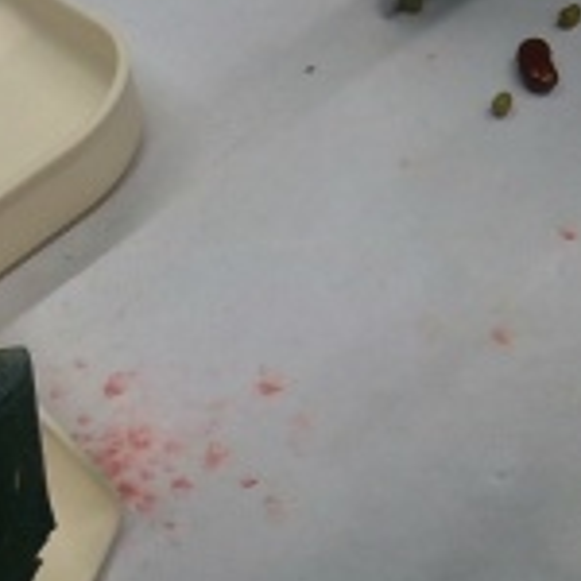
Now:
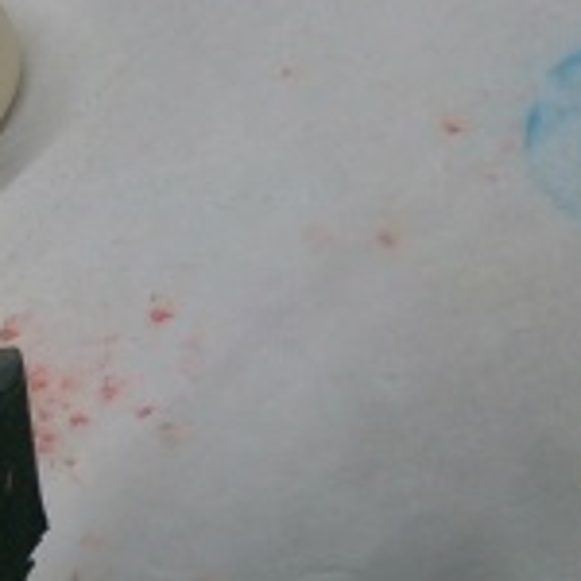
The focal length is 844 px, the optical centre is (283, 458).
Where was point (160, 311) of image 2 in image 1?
[269, 384]
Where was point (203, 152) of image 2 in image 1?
[318, 232]
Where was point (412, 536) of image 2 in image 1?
out of view
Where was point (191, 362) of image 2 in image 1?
[299, 437]
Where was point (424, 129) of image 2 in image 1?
[540, 233]
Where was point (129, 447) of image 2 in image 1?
[232, 516]
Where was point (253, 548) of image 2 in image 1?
out of view
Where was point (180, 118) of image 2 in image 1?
[296, 195]
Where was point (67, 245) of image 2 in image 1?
[177, 308]
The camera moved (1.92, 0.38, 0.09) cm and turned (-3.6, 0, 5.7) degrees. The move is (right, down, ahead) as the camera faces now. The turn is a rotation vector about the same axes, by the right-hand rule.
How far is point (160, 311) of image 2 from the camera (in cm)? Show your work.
Match in image 1: (269, 384)
Lens distortion: small
Corrected for the turn = (269, 384) rotated by (3.6, 0, -5.7) degrees = (259, 332)
Parallax in x = 259 - 160 = 99 px
Pixels from centre = 259 - 283 = -24 px
Depth = (focal length * move right - pixels from centre * move ahead) / parallax = (844 * 1.92 - (-24) * 0.09) / 99 = (1620.48 - (-2.16)) / 99 = 1622.64 / 99 = 16.4 cm
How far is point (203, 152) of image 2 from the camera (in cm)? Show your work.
Match in image 1: (318, 232)
Lens distortion: small
Corrected for the turn = (318, 232) rotated by (3.6, 0, -5.7) degrees = (293, 172)
Parallax in x = 293 - 203 = 90 px
Pixels from centre = 293 - 283 = 10 px
Depth = (focal length * move right - pixels from centre * move ahead) / parallax = (844 * 1.92 - 10 * 0.09) / 90 = (1620.48 - 0.9) / 90 = 1619.58 / 90 = 18.0 cm
